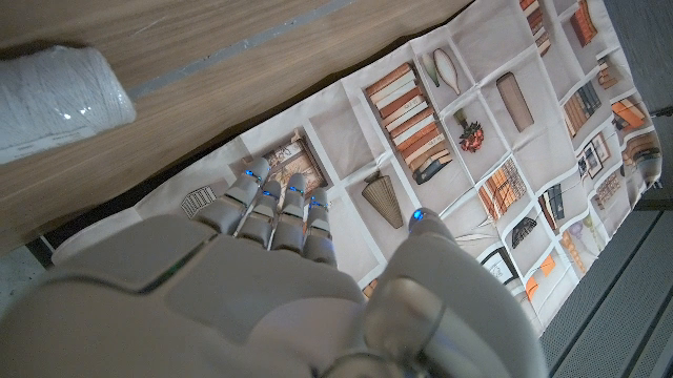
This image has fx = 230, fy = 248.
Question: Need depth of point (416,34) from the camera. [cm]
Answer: 60.5

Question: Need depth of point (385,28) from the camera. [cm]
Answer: 46.3

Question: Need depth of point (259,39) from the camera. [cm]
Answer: 27.2

